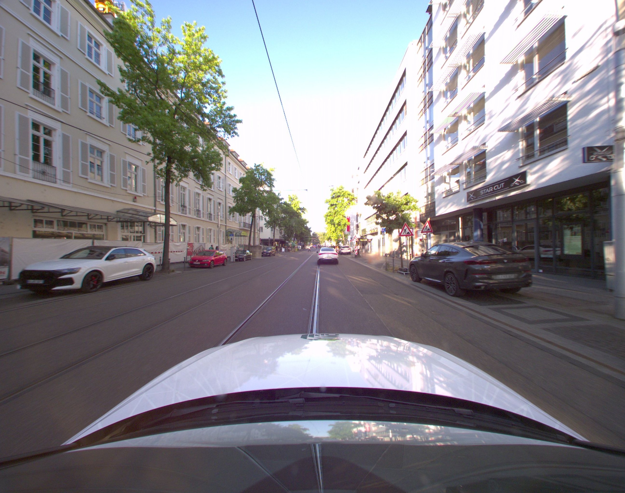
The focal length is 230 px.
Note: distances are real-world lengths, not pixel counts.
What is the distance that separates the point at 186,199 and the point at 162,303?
21.6 m

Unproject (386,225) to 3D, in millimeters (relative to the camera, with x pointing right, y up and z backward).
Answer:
(4358, 1218, -14591)

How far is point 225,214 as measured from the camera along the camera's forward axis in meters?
34.9

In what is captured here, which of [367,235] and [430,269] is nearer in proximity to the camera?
[430,269]

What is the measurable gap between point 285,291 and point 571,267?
11.6 m

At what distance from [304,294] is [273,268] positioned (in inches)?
396

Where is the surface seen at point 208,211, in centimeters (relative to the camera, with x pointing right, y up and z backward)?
(-1391, 432, -3012)

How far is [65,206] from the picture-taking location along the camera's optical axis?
12.7 m

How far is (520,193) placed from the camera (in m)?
10.5

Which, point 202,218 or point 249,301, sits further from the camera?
point 202,218

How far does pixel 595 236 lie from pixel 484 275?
6461mm

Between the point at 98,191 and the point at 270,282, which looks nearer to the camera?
the point at 270,282

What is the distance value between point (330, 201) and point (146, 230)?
37321 mm

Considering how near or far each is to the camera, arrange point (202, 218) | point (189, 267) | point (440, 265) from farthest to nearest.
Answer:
point (202, 218)
point (189, 267)
point (440, 265)

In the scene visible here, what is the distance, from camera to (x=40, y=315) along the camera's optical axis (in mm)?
5520

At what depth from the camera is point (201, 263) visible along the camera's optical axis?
18.3 m

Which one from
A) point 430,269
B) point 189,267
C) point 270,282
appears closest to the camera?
point 430,269

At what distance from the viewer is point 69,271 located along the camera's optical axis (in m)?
8.22

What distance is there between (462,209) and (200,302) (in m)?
15.9

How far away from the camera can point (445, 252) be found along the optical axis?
798 cm

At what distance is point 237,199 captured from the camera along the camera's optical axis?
3176cm

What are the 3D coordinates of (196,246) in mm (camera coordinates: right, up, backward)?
(-12887, -100, -25018)

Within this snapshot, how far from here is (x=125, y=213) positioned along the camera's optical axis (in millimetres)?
16255
